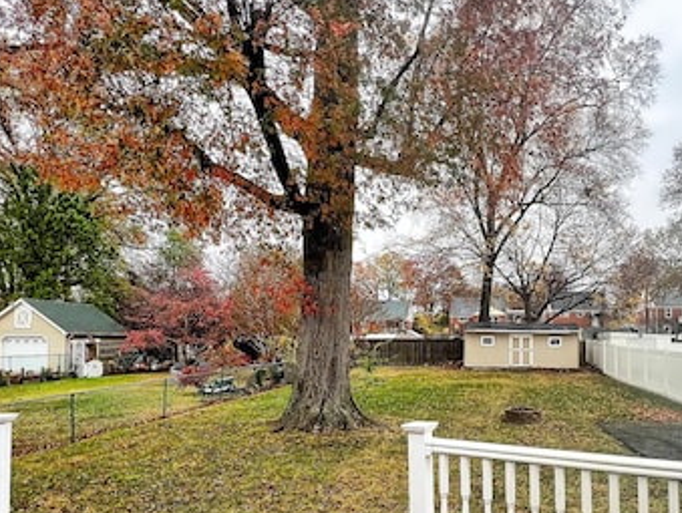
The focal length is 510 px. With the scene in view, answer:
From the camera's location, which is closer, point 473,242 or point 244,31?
point 244,31

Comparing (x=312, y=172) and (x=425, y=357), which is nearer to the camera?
(x=312, y=172)

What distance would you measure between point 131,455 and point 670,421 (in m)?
8.44

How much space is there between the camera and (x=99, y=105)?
5973 mm

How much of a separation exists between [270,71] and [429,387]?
30.9 feet

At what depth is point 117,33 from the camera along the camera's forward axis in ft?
18.7

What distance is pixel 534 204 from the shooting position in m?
19.3

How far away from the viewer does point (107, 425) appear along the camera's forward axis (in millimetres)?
9761

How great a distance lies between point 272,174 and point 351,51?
73.3 inches

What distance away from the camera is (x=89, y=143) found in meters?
6.30

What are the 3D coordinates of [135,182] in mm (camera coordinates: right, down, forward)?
(-2110, -725, 6351)

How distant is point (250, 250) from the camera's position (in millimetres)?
9064

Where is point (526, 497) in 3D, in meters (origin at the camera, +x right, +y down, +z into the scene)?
(1.81, 2.37, 4.51)

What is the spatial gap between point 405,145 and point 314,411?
12.7ft

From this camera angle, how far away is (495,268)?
22.4m

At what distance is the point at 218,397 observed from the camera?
42.0 ft

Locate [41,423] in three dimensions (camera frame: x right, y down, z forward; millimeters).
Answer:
(-5351, 3201, 10486)

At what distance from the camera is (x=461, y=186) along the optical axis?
7.30 m

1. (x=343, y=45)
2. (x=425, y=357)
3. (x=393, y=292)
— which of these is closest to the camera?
(x=343, y=45)

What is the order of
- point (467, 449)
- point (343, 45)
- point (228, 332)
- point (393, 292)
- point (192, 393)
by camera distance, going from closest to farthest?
point (467, 449)
point (343, 45)
point (192, 393)
point (228, 332)
point (393, 292)

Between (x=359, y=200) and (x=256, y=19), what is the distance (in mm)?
2318

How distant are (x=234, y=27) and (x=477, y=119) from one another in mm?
2862

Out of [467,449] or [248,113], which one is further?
[248,113]
